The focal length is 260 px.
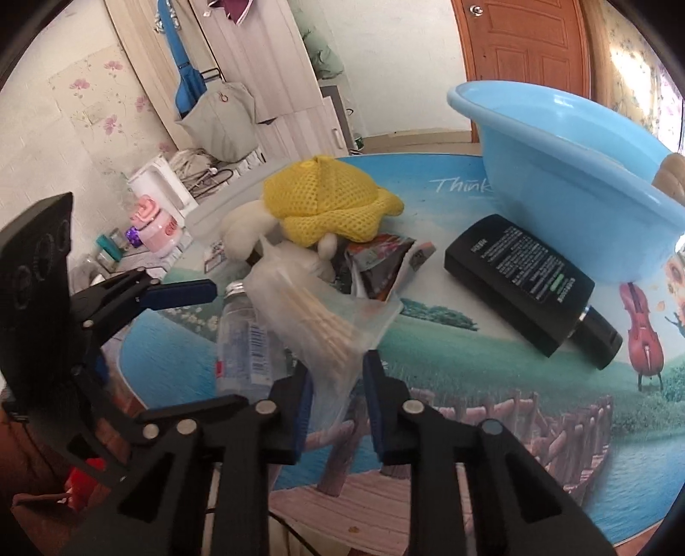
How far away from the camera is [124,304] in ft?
0.41

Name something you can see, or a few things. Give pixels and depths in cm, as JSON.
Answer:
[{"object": "crumpled snack wrapper", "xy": [380, 265], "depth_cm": 14.3}]

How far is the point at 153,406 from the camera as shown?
0.15 meters

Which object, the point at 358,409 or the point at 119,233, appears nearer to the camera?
the point at 358,409

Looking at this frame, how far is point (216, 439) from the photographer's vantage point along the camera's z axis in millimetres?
63

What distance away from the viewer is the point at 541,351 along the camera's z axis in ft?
0.36

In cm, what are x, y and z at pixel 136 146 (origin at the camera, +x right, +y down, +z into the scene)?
(-84.2, -58.7, 72.4)

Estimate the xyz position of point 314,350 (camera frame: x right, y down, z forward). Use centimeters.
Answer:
(-1.2, 2.9, 12.0)

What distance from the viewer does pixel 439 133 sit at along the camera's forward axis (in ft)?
4.32

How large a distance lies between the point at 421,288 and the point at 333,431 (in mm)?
99

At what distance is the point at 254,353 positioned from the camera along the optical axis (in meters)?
0.12

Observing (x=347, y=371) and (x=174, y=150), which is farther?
(x=174, y=150)

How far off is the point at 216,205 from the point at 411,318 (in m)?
0.18

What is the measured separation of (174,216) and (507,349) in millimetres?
739

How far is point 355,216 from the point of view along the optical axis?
15.0 cm

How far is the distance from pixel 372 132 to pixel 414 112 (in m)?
0.30

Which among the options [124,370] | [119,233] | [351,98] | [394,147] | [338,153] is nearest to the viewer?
[124,370]

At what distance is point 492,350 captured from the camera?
12.0cm
